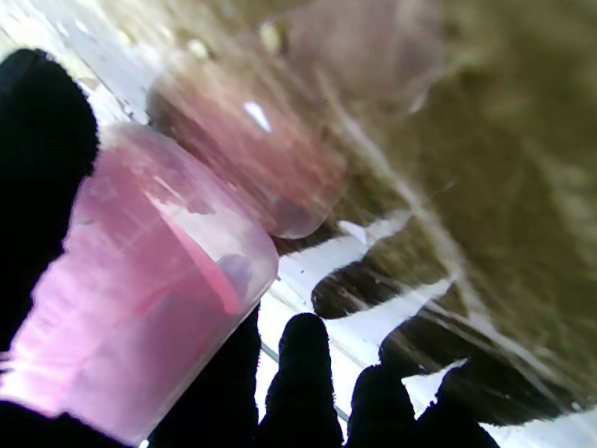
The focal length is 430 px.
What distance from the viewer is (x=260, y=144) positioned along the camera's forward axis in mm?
66

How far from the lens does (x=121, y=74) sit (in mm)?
84

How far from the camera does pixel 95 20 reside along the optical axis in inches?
2.78

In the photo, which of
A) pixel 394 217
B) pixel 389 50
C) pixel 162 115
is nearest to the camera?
pixel 389 50

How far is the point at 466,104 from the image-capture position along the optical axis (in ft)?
0.11

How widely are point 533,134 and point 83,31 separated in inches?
3.19

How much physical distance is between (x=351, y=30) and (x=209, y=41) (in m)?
0.02

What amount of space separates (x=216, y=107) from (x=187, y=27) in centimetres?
1.6

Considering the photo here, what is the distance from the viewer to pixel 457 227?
0.159 feet

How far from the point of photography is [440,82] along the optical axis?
33 millimetres

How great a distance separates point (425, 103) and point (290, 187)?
0.122 feet

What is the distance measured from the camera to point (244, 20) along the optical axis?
4.3 cm

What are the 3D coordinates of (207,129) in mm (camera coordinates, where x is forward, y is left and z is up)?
(76, 16, 17)

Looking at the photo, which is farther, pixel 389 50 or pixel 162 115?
pixel 162 115

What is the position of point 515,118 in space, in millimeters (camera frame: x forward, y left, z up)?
(32, -16, 8)

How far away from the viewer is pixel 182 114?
0.256 ft

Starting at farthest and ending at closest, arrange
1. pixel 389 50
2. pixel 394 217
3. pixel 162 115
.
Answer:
pixel 162 115 → pixel 394 217 → pixel 389 50

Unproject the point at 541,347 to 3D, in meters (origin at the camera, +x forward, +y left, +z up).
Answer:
(0.059, -0.032, -0.016)

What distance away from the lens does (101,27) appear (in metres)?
0.07

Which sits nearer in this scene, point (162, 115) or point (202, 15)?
point (202, 15)
